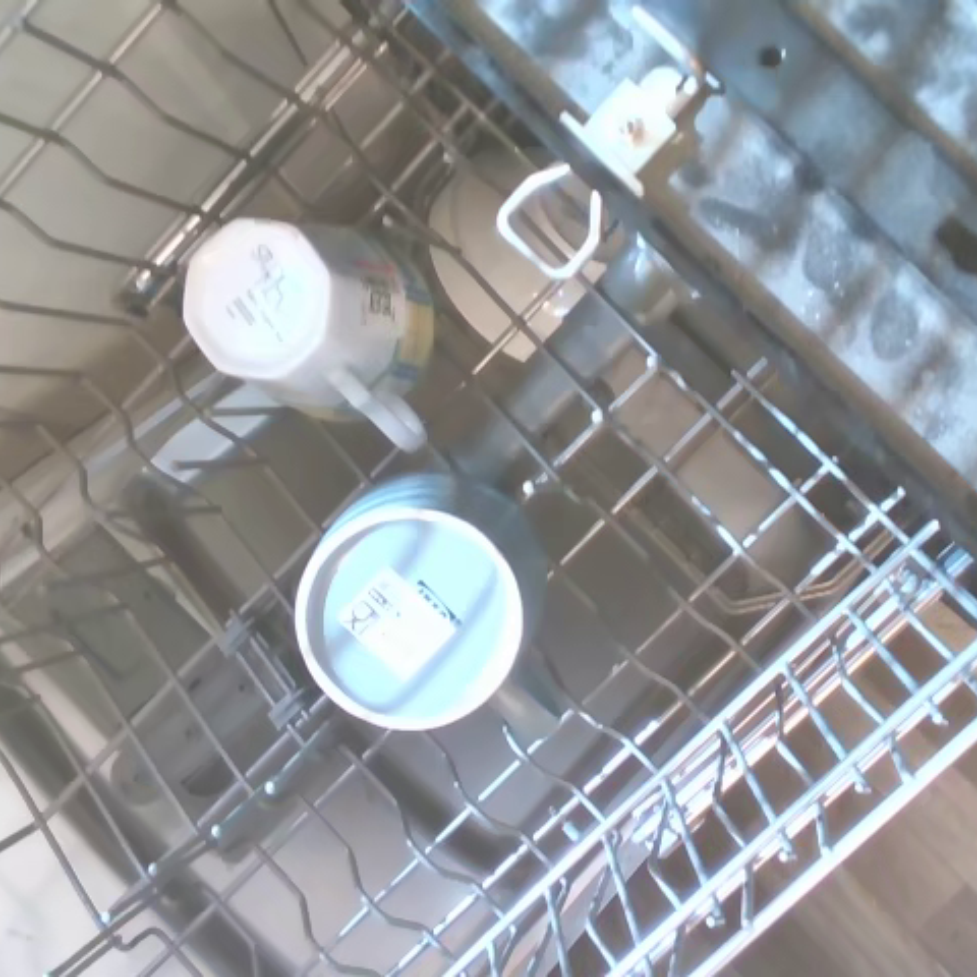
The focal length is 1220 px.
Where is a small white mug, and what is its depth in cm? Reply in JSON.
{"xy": [310, 314], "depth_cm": 43.7}
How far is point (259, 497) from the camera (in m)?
0.557
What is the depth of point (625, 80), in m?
0.287
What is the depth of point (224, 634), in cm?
54.6
